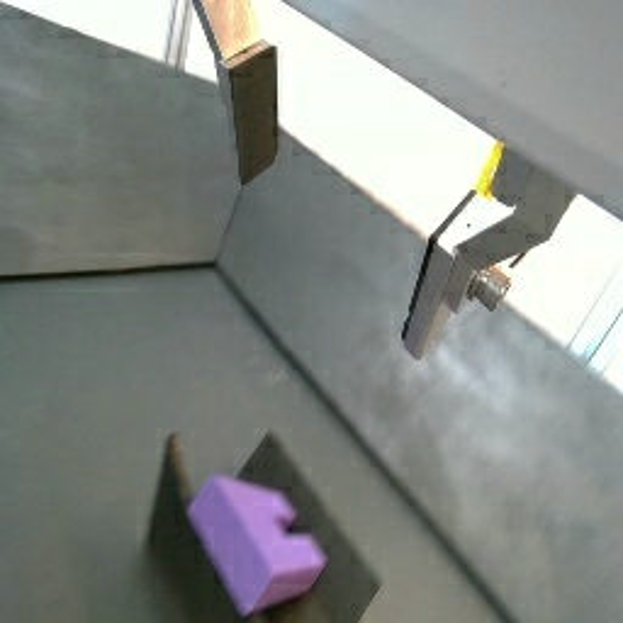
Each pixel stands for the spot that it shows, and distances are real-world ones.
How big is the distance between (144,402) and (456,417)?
0.30m

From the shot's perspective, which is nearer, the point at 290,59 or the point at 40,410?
the point at 40,410

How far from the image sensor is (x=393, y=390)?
0.42m

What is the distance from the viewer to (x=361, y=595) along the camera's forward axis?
257mm

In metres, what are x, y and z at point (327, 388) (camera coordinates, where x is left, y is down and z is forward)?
(-0.026, 0.063, 0.432)

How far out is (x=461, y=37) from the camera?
0.219 feet

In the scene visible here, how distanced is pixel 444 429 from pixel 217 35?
35.4 centimetres

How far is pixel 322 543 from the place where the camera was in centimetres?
27.4

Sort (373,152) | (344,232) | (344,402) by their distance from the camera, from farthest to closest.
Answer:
(373,152) > (344,232) > (344,402)

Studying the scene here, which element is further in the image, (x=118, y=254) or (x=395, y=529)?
(x=118, y=254)

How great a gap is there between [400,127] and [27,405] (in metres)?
0.52

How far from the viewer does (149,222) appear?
469 mm

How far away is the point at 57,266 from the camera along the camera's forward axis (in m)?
0.39

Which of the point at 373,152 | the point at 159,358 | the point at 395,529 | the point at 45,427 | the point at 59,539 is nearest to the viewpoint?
the point at 59,539

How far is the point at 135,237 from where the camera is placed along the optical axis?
0.45m

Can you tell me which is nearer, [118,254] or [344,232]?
[118,254]

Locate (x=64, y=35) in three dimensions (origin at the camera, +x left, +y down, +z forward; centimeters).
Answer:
(26.1, -22.8, 41.0)

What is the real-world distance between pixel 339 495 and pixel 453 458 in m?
0.12

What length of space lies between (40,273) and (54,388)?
4.91 inches

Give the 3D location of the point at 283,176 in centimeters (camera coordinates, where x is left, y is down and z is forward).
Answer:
(3.1, -15.6, 57.4)

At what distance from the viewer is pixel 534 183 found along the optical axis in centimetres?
8.4

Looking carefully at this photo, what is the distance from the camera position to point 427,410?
40.1 centimetres

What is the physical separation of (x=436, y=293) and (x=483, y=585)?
1.035ft
